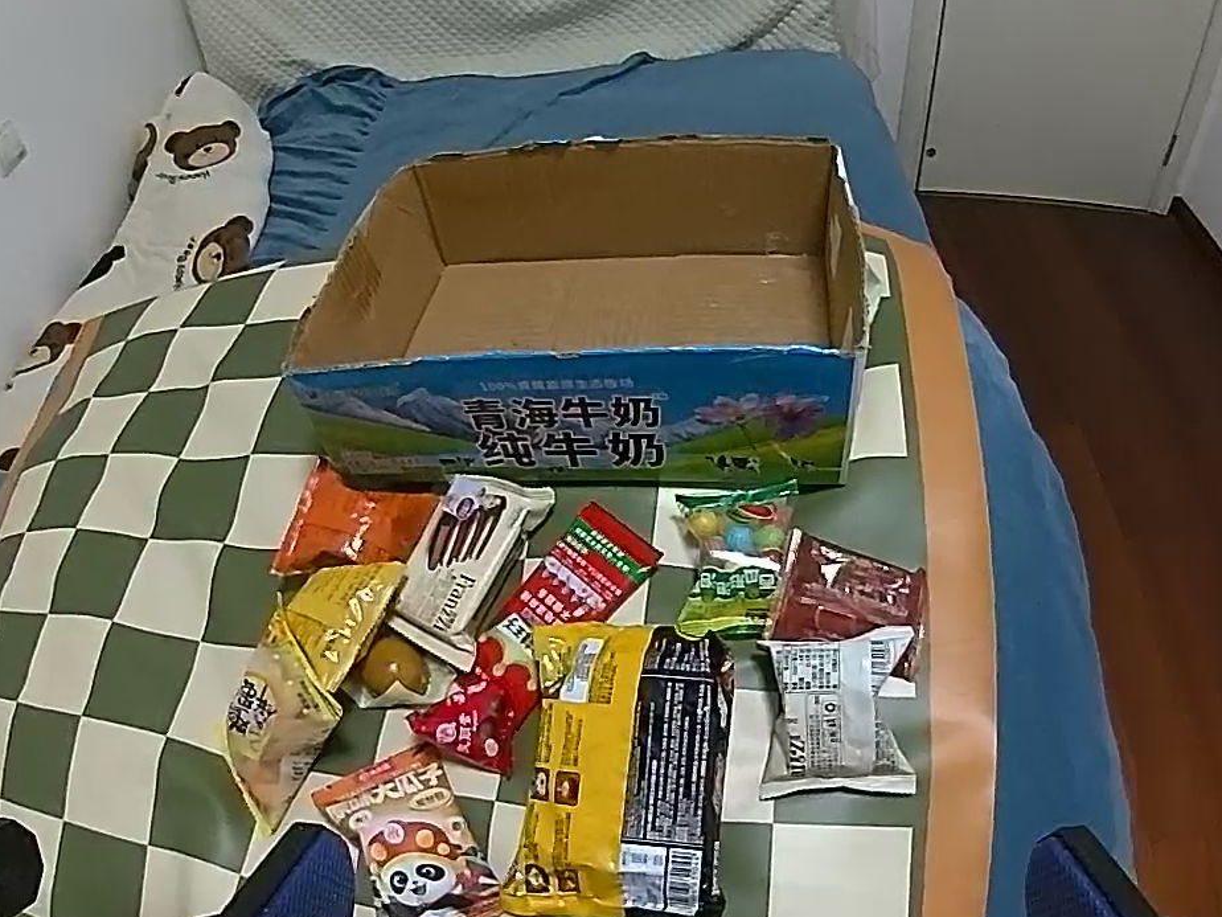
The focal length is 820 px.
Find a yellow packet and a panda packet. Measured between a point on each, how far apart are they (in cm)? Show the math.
Yellow packet: at (623, 818), depth ≈ 38.8 cm
Panda packet: at (431, 884), depth ≈ 38.5 cm
Gap across the image ≈ 10.8 cm
Depth gap = 38.8 - 38.5 = 0.3 cm
Distance = √(gap across the image² + depth gap²) = √(10.8² + 0.3²) = 10.8 cm
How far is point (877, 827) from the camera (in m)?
0.403
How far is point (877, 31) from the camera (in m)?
1.561
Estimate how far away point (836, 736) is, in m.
0.397
